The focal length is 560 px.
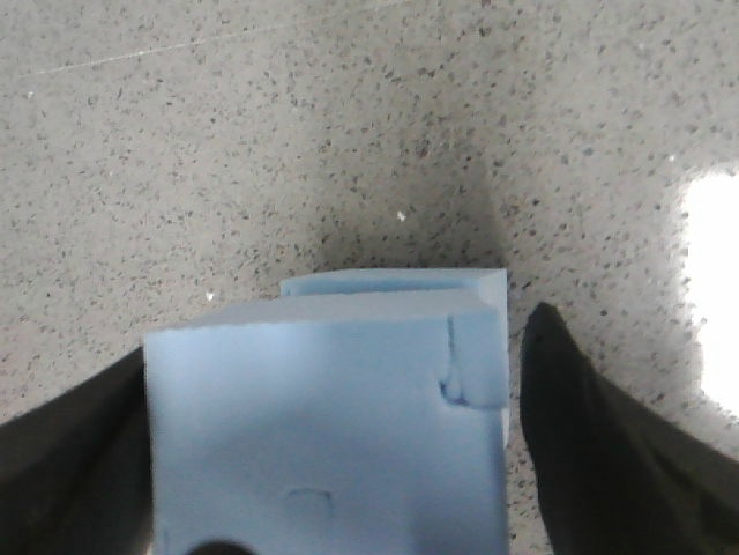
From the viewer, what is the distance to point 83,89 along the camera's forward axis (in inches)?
10.67

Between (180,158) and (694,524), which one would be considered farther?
(180,158)

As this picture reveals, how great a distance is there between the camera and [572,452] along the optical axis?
0.093 meters

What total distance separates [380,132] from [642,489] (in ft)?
0.542

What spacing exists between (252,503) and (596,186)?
150 millimetres

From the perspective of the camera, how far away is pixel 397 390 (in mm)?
90

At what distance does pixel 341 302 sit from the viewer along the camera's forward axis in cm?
11.8

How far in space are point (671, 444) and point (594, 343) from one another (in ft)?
0.391

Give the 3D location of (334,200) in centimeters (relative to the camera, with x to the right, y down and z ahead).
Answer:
(-1.4, -2.0, 22.4)

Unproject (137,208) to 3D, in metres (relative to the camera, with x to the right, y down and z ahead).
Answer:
(-0.106, -0.020, 0.259)

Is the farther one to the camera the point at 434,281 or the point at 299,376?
the point at 434,281

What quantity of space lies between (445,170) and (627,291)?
74 mm

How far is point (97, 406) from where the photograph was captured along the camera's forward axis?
3.19 inches

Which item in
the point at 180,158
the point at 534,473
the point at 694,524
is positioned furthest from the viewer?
the point at 180,158

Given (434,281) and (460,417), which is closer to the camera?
(460,417)

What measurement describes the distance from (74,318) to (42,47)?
0.438ft

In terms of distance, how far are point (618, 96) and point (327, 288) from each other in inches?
4.56

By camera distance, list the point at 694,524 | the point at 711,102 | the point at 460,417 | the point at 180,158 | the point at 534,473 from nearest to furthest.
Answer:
the point at 694,524
the point at 460,417
the point at 711,102
the point at 534,473
the point at 180,158

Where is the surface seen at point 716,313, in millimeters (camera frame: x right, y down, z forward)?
(108, 19, 177)

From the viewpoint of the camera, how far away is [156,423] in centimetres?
9.1

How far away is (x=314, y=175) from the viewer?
22.7cm

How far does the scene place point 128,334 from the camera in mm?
262

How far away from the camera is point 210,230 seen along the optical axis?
0.245m
